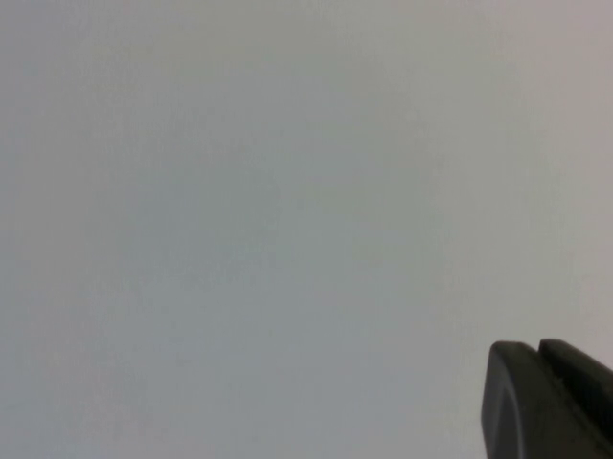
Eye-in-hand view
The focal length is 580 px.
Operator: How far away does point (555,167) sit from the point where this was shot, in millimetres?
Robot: 443
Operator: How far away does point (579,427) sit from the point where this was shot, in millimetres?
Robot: 79
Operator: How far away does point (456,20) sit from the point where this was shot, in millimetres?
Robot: 422
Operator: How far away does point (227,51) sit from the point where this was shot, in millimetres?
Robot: 416
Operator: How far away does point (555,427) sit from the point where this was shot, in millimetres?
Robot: 79
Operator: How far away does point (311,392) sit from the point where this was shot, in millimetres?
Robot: 459
